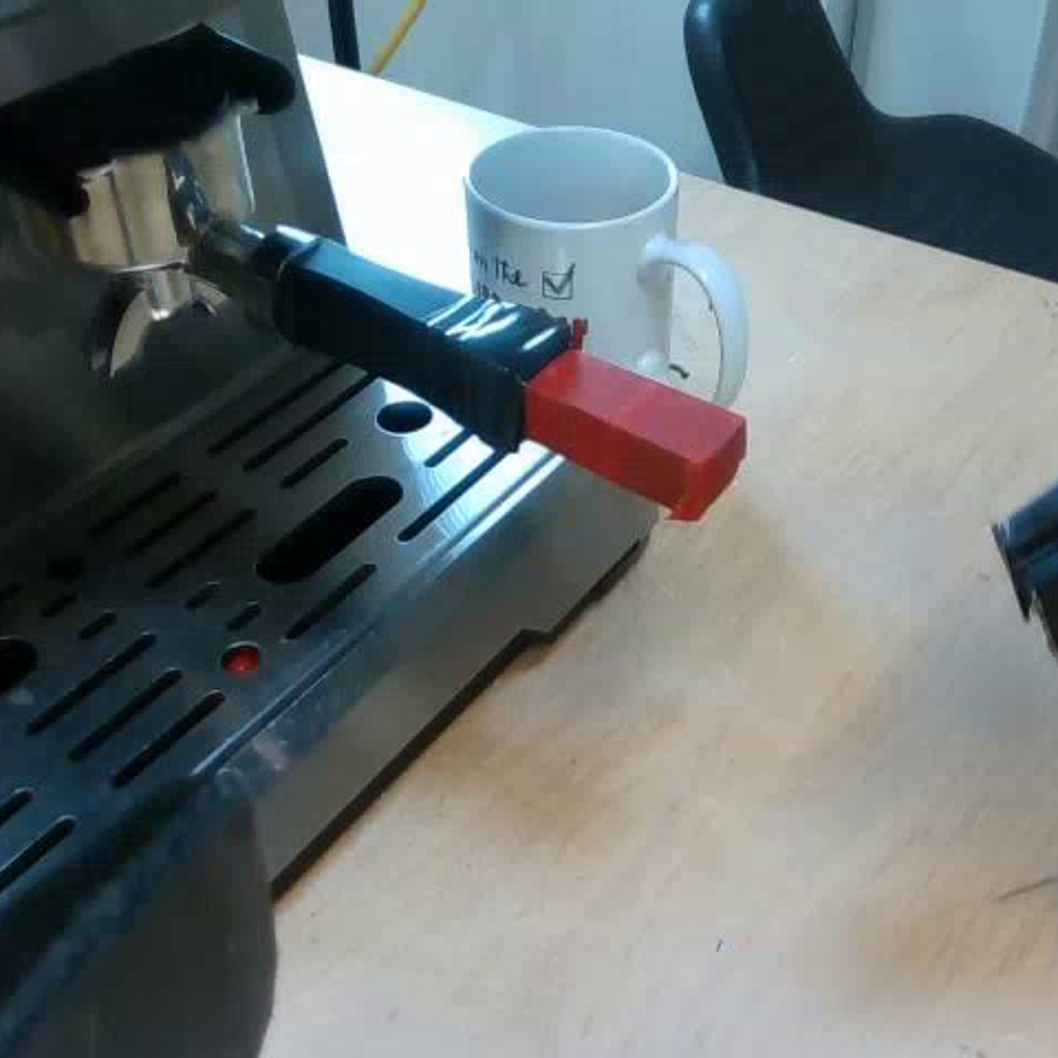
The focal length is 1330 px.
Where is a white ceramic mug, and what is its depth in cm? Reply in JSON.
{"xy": [554, 243], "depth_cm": 47.9}
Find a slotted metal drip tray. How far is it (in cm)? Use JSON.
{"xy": [318, 563], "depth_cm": 41.0}
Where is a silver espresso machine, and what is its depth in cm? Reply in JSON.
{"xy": [206, 549], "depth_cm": 40.2}
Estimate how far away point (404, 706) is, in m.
0.38
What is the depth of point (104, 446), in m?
0.42
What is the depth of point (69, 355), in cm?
40.2
